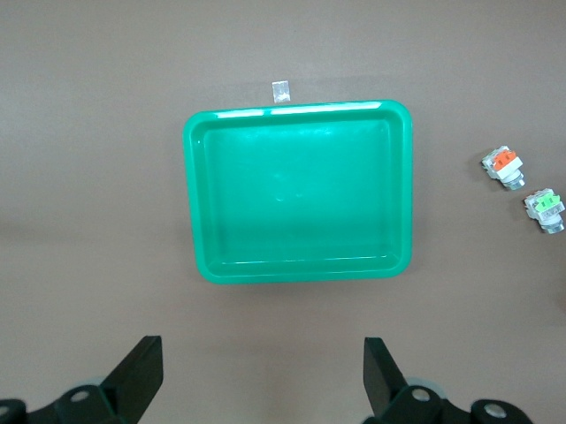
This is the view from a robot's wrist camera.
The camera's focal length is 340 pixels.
**Question:** If the robot picked up the small pale scrap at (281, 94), which way would it have to carry it in the image to reach the tray at (302, 196), down or up?
**Answer:** down

**Question:** Is the tray at (302, 196) wider than what fits between fingers that open to 0.15 meters?
**Answer:** yes

